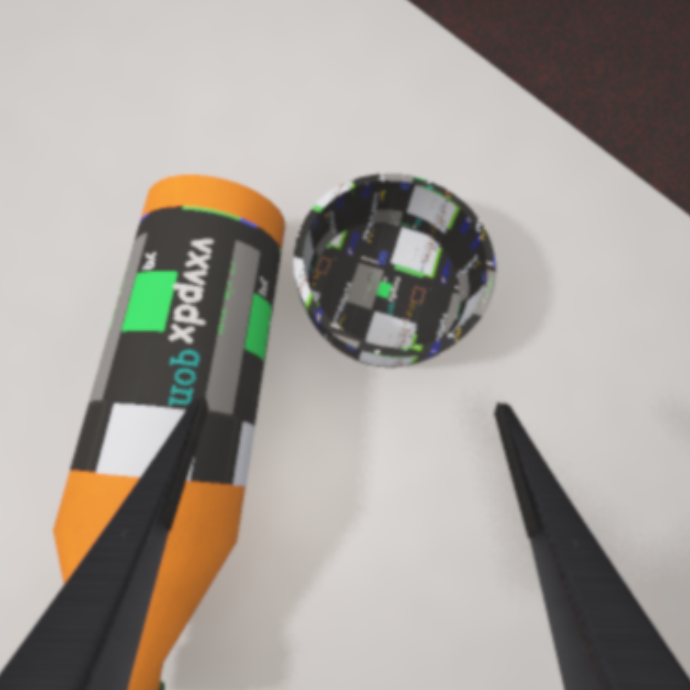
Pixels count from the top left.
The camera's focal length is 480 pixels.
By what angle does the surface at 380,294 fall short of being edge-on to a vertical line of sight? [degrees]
90°
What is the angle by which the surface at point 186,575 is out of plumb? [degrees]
38°
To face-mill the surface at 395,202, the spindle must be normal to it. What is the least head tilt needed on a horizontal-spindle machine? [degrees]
6°
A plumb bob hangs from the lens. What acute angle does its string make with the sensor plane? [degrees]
74°
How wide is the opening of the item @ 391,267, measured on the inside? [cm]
8.2 centimetres
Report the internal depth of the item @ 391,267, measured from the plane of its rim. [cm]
3.2 centimetres
